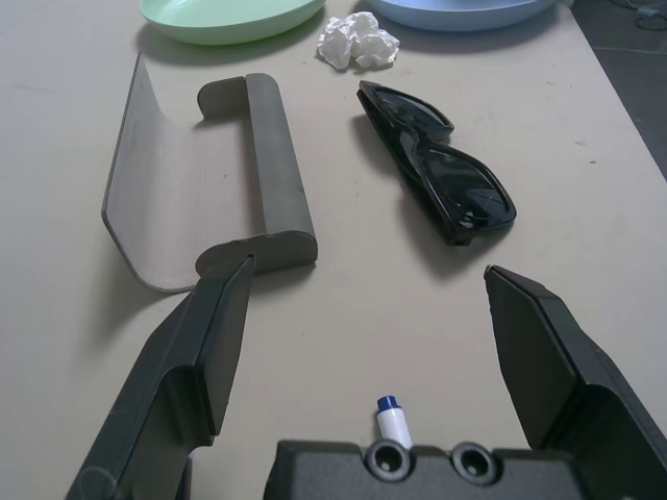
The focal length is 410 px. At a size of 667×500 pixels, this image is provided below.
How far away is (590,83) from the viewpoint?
0.973 feet

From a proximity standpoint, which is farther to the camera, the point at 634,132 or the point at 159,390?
the point at 634,132

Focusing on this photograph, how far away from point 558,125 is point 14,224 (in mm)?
345

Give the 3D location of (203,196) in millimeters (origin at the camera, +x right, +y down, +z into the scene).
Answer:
(-78, -34, 248)

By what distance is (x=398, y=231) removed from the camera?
0.22 metres

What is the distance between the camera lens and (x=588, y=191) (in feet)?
0.74

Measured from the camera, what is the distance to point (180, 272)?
0.21 m

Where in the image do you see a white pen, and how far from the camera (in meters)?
(390,421), 0.153 meters

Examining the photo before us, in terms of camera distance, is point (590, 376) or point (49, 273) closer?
point (590, 376)

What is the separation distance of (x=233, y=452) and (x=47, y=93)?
354mm

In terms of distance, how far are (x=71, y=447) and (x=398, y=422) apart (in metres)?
0.13

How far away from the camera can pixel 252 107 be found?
258 millimetres

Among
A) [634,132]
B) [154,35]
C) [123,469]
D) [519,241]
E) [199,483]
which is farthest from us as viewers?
[154,35]

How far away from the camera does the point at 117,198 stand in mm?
173

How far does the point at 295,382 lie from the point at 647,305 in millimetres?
157

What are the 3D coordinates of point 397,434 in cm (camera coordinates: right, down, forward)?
(2.4, 6.7, 15.0)

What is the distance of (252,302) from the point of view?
0.643 ft

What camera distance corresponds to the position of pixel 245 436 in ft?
0.51
